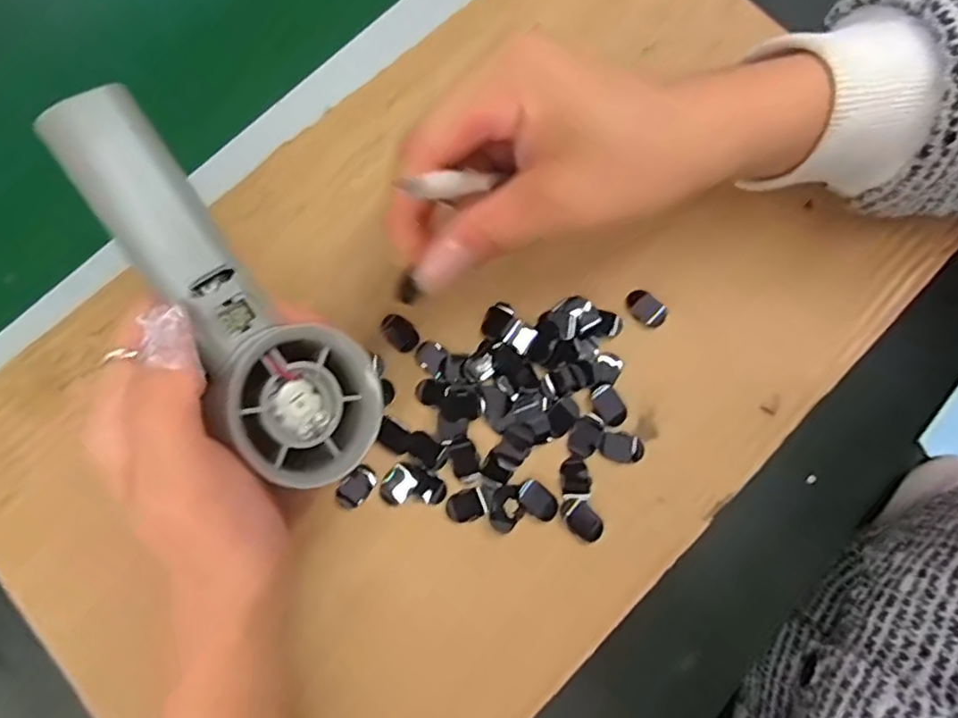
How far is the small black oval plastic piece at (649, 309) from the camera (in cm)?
29.8
